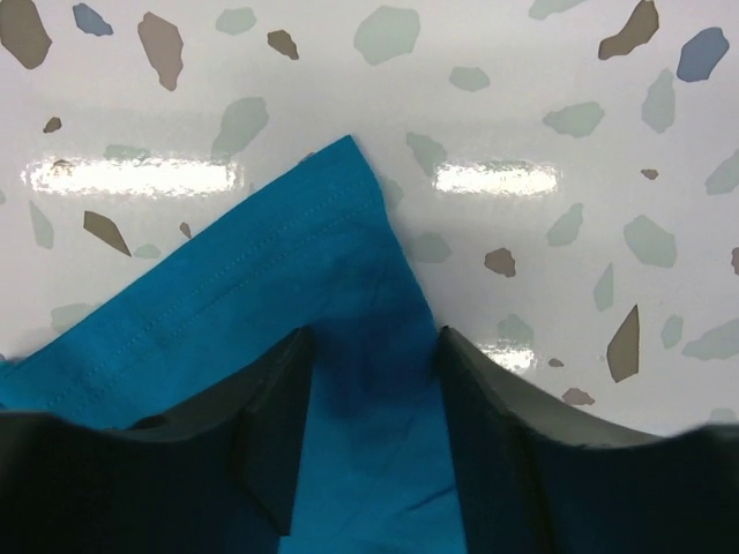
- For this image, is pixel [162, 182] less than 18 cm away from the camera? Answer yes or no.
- yes
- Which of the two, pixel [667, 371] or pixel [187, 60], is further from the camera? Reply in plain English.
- The farther one is pixel [667, 371].
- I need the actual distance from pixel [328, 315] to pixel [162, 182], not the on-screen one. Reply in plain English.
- About 6.6 cm, straight-line.
